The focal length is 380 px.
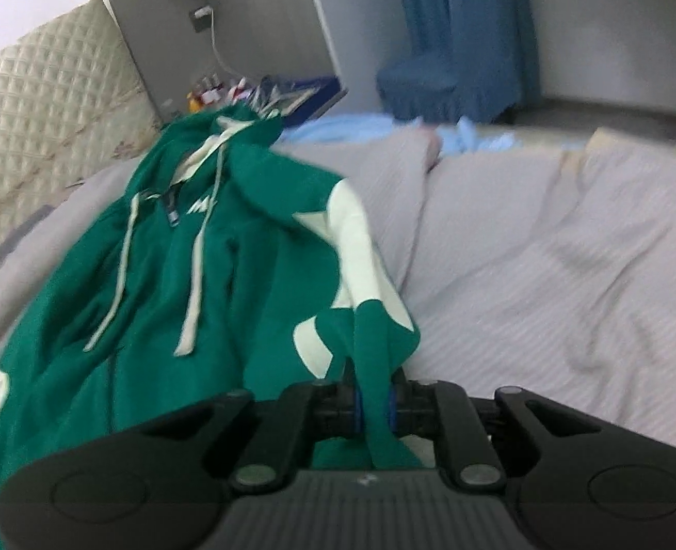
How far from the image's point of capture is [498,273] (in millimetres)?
254

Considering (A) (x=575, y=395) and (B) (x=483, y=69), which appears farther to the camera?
(B) (x=483, y=69)

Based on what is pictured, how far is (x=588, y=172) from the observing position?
0.882 ft

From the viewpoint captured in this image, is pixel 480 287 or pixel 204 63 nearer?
pixel 480 287

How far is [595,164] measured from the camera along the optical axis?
0.268 metres

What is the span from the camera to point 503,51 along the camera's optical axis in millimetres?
1077

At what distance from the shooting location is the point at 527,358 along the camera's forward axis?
216mm

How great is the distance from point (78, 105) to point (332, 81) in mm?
803

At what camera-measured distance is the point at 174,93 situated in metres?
1.117

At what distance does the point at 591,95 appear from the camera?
4.675 feet

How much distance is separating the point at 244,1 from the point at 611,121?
1.685 meters

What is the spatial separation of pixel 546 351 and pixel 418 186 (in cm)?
19.5

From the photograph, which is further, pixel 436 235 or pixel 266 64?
pixel 266 64

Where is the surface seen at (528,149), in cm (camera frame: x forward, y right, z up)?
(33.2, 19.0, 12.7)

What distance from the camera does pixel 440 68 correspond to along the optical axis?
1.229 m

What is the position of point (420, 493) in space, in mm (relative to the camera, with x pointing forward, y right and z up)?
(52, 12, -34)

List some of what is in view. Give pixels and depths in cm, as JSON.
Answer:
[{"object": "grey bedspread", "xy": [595, 273], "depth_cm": 22.4}]
